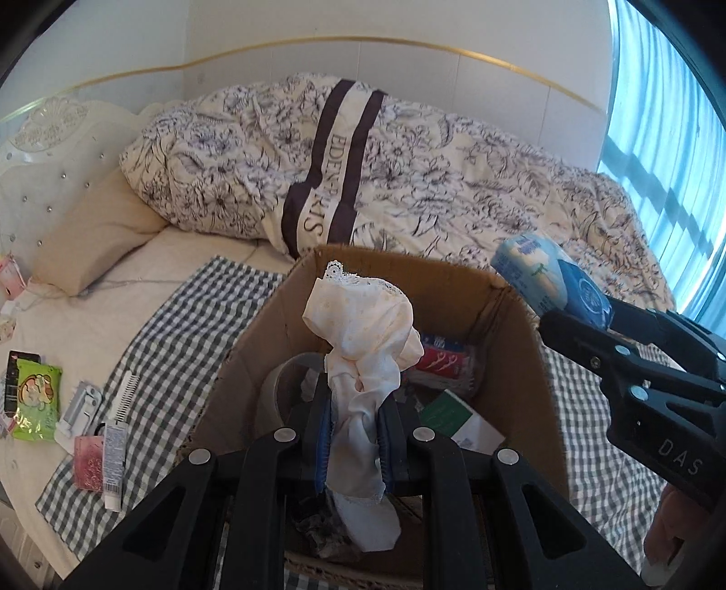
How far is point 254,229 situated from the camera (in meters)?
0.483

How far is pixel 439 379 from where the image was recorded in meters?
0.283

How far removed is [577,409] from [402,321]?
39.2 cm

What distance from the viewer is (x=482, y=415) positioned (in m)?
0.258

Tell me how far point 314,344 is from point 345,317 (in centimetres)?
23.8

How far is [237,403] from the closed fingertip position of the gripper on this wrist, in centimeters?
9.6

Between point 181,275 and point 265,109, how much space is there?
48.9cm

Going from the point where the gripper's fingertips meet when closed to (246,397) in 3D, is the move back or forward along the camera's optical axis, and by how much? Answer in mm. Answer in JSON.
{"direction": "forward", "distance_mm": 58}

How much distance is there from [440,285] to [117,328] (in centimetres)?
49.2

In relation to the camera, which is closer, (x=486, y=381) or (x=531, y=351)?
(x=531, y=351)

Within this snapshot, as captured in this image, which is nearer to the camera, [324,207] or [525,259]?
[525,259]

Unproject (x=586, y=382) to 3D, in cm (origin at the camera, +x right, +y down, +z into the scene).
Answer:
(38.7, 11.7, 32.8)

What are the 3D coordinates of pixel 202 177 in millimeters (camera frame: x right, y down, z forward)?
(-307, -274, 467)

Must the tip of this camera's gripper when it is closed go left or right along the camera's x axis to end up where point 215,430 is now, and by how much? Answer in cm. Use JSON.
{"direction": "left", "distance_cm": 8.5}

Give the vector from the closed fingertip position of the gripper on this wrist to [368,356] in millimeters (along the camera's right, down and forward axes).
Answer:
(6, -18, -28)

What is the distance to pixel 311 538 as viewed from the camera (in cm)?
18.2

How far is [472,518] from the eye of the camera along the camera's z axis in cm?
4.4

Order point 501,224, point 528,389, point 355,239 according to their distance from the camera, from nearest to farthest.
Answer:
point 528,389 → point 355,239 → point 501,224

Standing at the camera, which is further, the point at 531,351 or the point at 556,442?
the point at 531,351

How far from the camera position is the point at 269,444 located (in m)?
0.072

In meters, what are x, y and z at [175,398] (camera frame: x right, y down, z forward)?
(-0.214, 0.105, 0.279)

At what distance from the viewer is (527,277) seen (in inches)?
4.64

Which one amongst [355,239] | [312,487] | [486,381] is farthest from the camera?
[355,239]

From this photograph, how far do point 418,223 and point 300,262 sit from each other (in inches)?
11.63

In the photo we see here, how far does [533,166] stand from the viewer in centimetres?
53.2

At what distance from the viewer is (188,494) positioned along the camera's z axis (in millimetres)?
48

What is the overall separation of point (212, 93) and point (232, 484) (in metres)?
0.967
